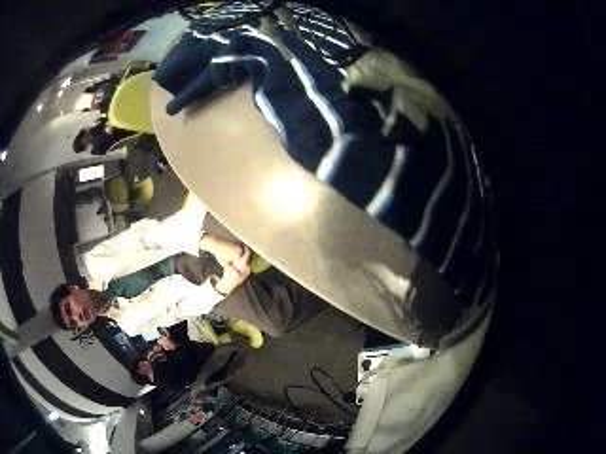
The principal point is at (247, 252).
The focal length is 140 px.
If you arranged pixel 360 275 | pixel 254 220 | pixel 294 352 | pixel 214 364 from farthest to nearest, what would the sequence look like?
pixel 294 352, pixel 214 364, pixel 254 220, pixel 360 275

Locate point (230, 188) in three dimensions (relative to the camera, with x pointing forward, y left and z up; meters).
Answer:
(0.109, 0.013, 0.052)

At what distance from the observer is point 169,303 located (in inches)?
20.32

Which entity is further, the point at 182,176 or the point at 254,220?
the point at 182,176

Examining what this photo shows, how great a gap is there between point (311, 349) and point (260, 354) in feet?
2.301

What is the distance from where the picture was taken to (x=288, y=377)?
125.5 centimetres

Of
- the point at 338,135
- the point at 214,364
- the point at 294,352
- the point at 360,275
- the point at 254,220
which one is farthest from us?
the point at 294,352

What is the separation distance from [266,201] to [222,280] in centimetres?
40.6

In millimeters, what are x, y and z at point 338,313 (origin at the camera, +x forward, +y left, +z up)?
(798, -609, -410)

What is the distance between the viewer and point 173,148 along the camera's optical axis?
0.142 metres

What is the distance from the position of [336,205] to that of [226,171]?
0.086m

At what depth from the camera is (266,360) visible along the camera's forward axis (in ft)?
4.595

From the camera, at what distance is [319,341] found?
930mm

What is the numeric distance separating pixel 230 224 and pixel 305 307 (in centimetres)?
42.9

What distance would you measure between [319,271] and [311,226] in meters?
0.030

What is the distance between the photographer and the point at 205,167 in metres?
0.118

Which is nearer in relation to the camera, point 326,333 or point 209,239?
point 209,239

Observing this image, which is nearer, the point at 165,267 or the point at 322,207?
the point at 322,207

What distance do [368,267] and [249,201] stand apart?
9.0cm

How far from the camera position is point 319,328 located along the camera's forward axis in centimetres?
90.9

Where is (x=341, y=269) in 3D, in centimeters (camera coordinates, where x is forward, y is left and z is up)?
(7.5, -5.7, -1.1)

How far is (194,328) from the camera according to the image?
3.476 feet

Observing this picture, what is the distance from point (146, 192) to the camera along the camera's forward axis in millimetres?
2057
